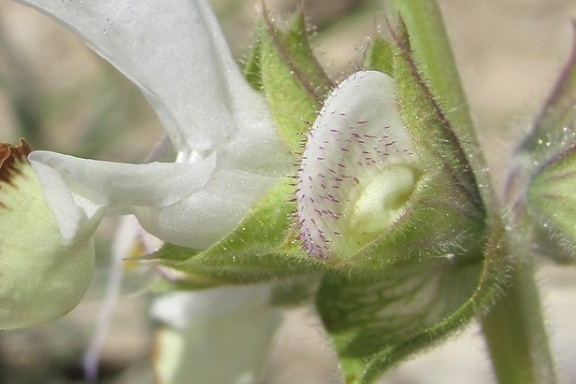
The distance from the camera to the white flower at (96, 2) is 11.6 cm.
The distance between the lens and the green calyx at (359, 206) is 11.0 cm.
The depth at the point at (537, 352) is 11.9 cm.
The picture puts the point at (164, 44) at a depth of 11.6 cm.
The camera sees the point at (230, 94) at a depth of 11.8 cm.
